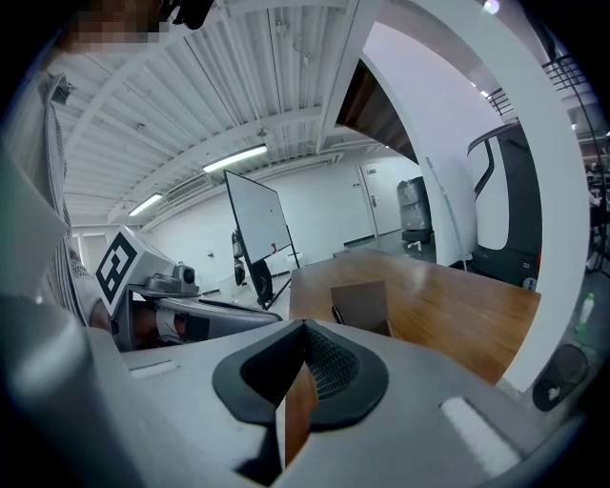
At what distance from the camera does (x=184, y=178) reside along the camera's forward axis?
7.900ft

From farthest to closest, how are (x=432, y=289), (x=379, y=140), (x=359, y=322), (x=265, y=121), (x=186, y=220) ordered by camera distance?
1. (x=186, y=220)
2. (x=379, y=140)
3. (x=265, y=121)
4. (x=432, y=289)
5. (x=359, y=322)

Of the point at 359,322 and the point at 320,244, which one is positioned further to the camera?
the point at 320,244

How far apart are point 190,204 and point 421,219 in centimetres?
480.0

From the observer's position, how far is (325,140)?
8.665 ft

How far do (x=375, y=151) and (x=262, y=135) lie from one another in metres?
3.204

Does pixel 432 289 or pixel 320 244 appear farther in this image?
pixel 320 244

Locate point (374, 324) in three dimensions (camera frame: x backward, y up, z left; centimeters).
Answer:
(-18.7, -11.8, -10.2)

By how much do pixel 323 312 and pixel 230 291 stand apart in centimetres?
309.6

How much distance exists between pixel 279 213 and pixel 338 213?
6.062 ft

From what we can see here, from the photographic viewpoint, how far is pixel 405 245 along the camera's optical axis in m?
2.224

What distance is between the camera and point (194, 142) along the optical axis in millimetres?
1660

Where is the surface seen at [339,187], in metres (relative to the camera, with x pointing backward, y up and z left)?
(-3.440, 1.467, -0.859)

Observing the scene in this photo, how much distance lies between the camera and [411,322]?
0.846 ft

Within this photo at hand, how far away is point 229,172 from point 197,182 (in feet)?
7.524

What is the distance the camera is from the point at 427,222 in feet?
5.936

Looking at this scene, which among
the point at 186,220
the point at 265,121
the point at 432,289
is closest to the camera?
the point at 432,289

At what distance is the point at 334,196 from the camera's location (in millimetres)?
3450

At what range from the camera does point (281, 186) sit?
334.3 cm

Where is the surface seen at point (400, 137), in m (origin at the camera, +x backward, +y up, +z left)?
(-1.924, 1.908, -1.682)

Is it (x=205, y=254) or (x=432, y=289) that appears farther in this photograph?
(x=205, y=254)

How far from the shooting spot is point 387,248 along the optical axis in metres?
2.464

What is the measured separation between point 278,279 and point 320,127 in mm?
3160
